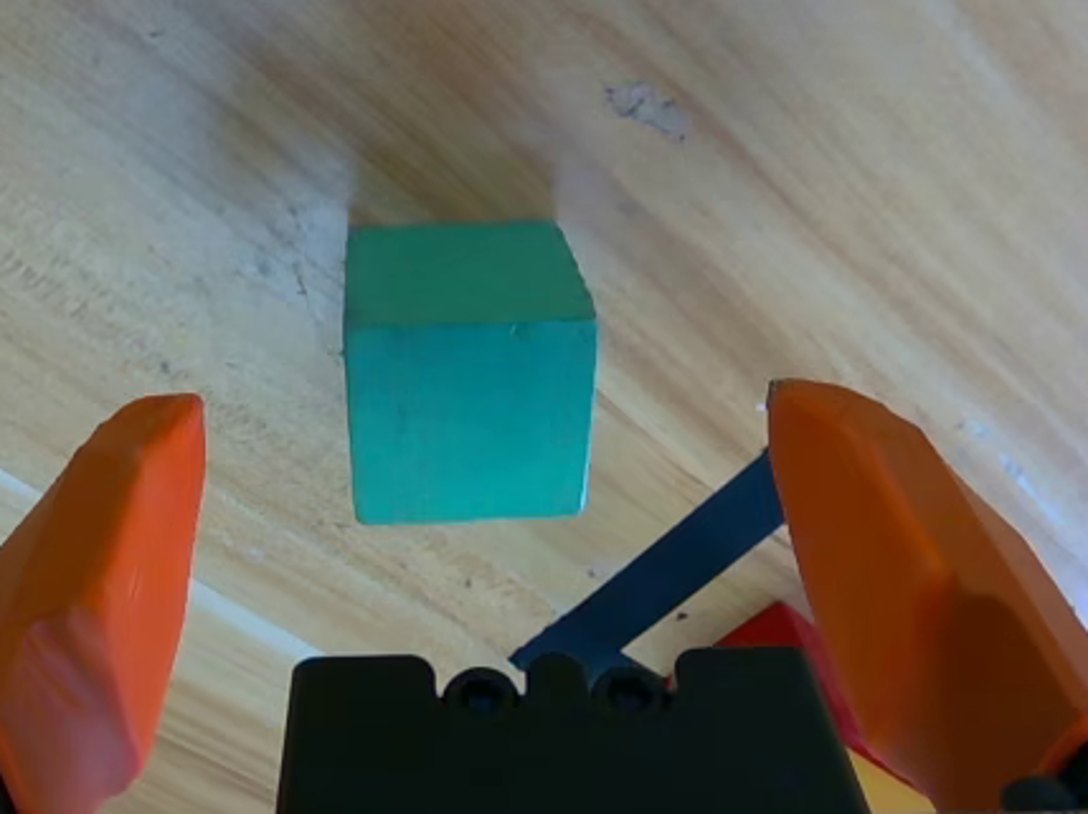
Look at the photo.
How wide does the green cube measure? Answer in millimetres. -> Just about 40 millimetres.
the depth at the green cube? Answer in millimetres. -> The green cube sits about 157 millimetres away.
